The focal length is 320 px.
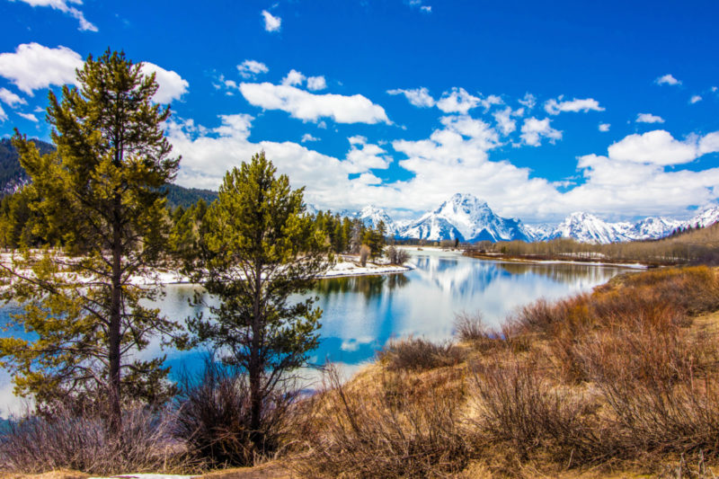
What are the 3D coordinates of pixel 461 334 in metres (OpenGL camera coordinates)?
(5.42, -5.06, -17.09)

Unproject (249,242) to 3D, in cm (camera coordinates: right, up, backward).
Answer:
(-365, -9, -1067)

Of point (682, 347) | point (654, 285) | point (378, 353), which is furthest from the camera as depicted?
point (654, 285)

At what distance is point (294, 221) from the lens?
10.9 meters

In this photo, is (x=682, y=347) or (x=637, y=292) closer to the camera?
(x=682, y=347)

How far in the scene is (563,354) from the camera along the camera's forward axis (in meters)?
8.18

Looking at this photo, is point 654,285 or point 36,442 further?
point 654,285

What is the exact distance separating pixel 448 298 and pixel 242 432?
31312 millimetres

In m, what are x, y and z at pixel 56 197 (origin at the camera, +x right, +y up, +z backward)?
(-8.55, 1.19, -9.07)

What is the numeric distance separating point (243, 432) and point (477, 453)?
4.47m

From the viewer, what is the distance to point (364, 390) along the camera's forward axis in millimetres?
10414

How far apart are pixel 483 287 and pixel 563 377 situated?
134ft

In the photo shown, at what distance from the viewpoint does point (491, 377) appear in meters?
4.49

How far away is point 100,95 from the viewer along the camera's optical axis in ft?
32.9

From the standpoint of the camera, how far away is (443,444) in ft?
12.7

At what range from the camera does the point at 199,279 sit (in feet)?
36.8

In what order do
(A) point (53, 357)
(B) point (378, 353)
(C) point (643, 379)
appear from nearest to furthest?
(C) point (643, 379) < (A) point (53, 357) < (B) point (378, 353)

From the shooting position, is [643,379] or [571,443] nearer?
[571,443]

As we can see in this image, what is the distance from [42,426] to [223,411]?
2.89 m

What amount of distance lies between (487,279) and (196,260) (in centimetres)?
5116

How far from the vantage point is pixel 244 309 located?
11.0 metres

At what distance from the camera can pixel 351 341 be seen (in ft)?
63.9

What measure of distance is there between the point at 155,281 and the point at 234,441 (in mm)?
6379
